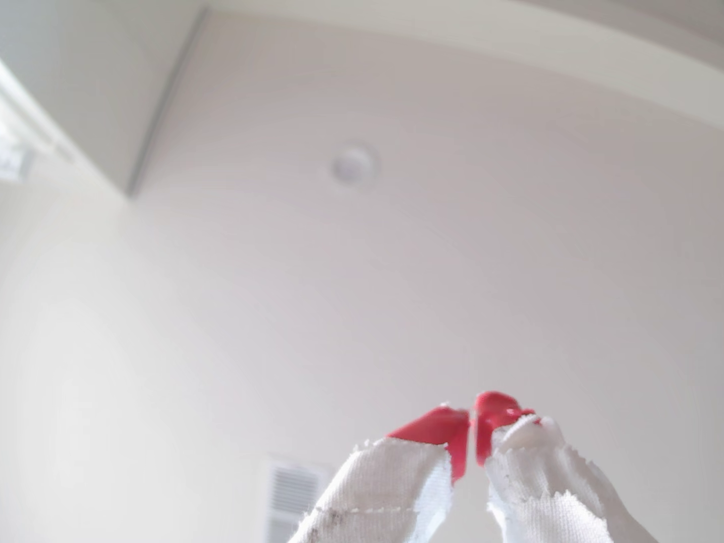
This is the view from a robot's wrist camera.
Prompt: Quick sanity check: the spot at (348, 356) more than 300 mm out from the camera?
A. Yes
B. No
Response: A. Yes

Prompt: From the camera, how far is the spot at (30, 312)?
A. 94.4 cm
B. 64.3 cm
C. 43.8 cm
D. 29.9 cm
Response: B. 64.3 cm

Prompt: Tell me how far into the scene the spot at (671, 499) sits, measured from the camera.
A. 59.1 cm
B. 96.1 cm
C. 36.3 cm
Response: A. 59.1 cm

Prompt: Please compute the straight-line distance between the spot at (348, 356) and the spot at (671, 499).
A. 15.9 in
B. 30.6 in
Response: A. 15.9 in

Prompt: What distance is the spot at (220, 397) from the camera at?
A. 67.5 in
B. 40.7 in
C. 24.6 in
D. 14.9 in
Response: C. 24.6 in

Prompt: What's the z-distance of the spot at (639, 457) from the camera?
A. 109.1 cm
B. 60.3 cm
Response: B. 60.3 cm

